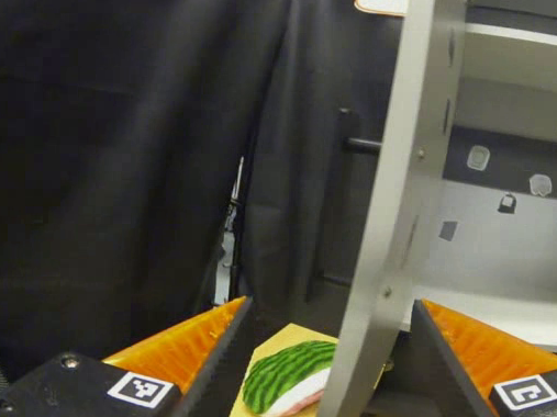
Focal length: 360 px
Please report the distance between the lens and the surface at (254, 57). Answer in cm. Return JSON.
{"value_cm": 63.6}
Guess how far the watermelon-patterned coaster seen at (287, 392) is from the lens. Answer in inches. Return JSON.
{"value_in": 19.8}
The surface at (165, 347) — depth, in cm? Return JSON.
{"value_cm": 11.0}
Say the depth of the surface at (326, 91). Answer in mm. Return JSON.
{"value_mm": 684}
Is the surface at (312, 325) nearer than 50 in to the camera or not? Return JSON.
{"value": true}
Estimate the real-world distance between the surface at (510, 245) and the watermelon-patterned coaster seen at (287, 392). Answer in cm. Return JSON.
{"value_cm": 49.4}
